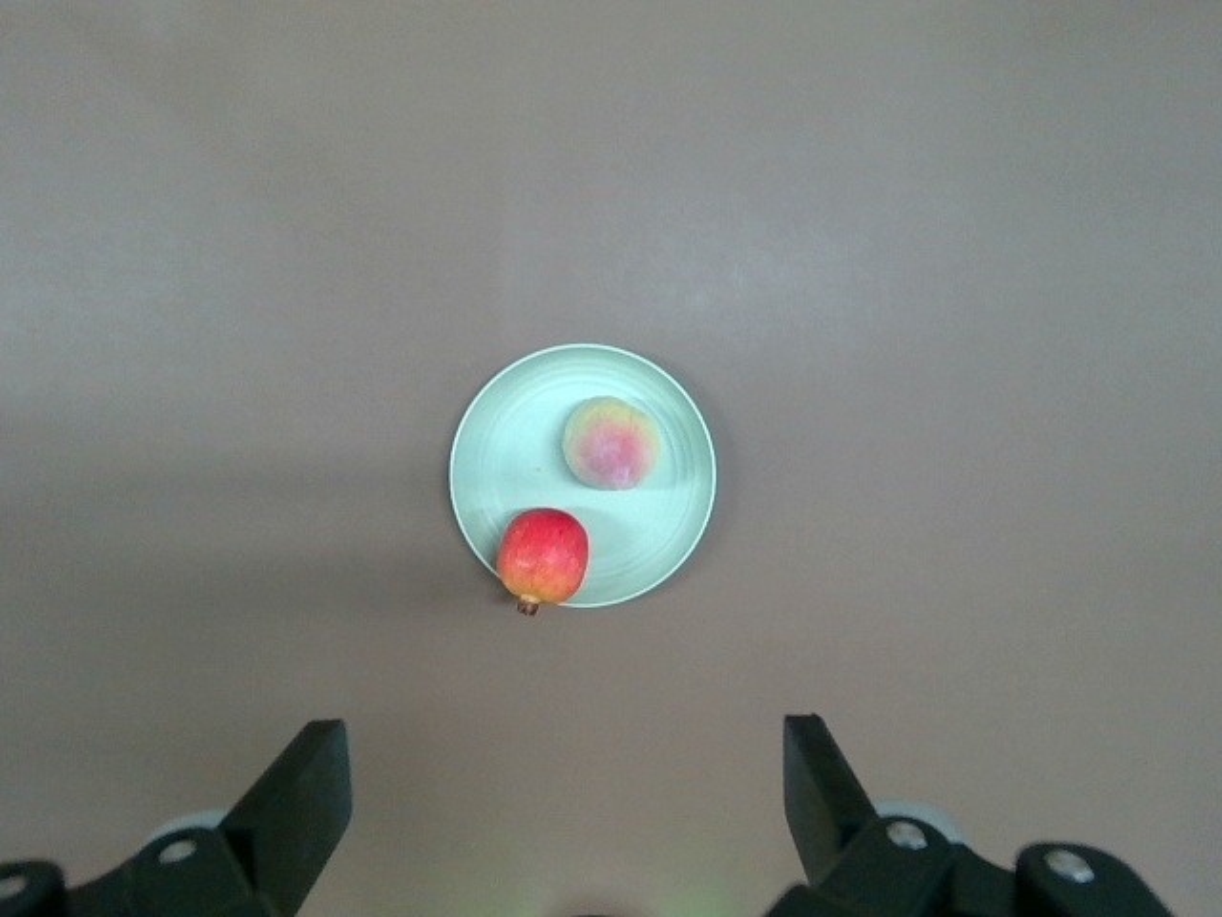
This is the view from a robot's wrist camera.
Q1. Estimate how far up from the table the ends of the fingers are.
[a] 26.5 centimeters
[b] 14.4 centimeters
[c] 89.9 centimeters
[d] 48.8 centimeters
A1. [d] 48.8 centimeters

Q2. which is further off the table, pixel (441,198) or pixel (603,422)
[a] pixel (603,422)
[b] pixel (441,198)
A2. [a] pixel (603,422)

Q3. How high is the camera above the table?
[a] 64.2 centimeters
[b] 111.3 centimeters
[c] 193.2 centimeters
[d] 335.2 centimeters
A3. [a] 64.2 centimeters

